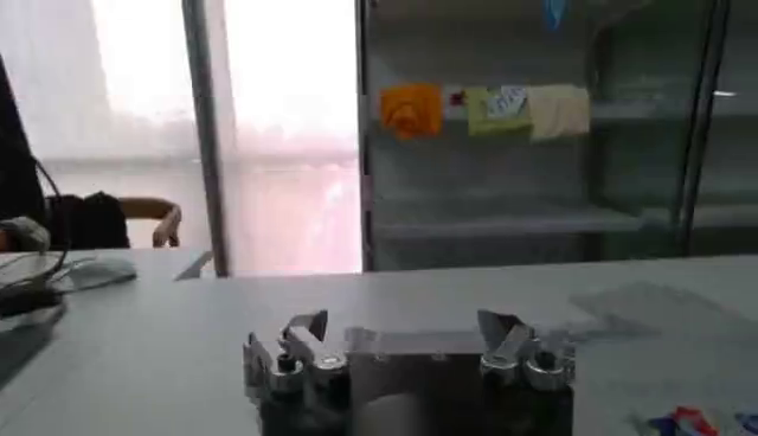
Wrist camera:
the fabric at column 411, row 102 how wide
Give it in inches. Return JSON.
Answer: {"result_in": 7.0}
